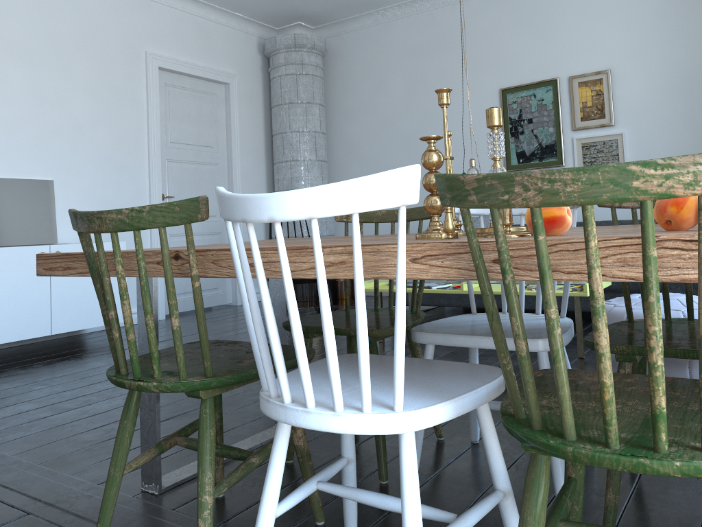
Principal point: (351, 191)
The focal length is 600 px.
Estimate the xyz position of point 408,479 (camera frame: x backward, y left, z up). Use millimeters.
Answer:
(-1006, -95, -479)

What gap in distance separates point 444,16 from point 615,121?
2.03 metres

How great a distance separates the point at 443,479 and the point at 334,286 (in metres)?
4.81

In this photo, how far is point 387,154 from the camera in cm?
657

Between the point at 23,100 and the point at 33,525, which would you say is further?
the point at 23,100

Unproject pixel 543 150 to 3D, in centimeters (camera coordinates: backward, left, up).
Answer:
(-561, -179, 38)

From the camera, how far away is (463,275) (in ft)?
3.16

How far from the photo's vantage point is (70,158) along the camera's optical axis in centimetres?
492

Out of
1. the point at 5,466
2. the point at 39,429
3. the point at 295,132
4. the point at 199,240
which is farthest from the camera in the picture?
the point at 295,132

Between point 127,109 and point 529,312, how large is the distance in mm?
3883

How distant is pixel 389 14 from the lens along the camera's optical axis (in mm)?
6575

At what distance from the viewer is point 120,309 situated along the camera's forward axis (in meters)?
4.56

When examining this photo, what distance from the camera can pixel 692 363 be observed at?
238 centimetres

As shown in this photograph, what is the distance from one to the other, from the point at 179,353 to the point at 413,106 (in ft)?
17.6

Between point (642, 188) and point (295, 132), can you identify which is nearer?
point (642, 188)

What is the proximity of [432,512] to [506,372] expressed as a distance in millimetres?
402

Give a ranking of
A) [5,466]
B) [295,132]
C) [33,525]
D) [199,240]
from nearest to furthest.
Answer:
[33,525] → [5,466] → [199,240] → [295,132]

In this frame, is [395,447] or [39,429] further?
[39,429]

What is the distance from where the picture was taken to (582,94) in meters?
5.43

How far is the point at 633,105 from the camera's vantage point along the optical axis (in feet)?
17.0

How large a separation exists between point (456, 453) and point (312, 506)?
623mm

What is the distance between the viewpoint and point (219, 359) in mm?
1479

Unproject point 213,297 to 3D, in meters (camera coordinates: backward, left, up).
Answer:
(-6.14, 1.40, -1.08)
